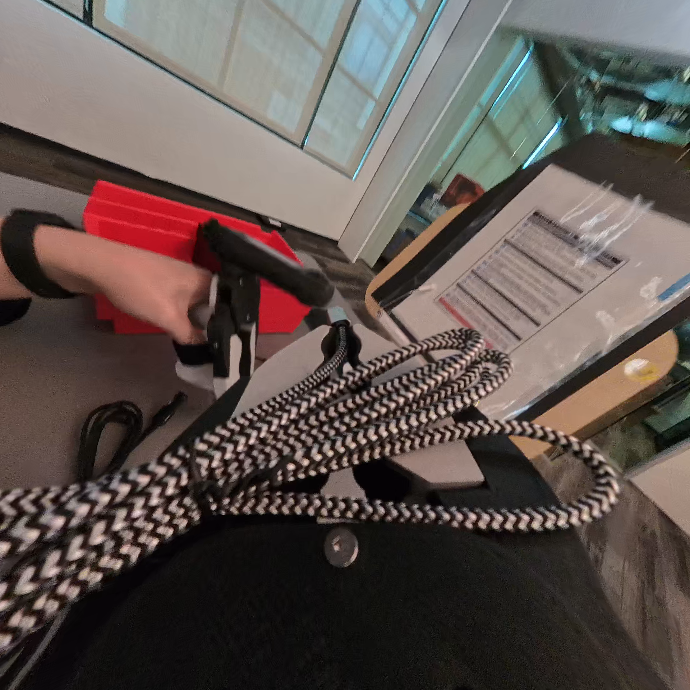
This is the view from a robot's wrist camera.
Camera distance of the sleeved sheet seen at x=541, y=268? Estimated at 36.7 cm.
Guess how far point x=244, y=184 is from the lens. The camera is 272.2 cm from point x=244, y=184.
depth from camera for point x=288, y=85 Somewhere near 242.2 cm.
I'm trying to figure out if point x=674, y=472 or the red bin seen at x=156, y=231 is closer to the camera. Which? Should be the red bin seen at x=156, y=231.
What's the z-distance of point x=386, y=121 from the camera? Depth: 295.8 cm.
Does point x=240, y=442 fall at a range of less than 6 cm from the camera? nope
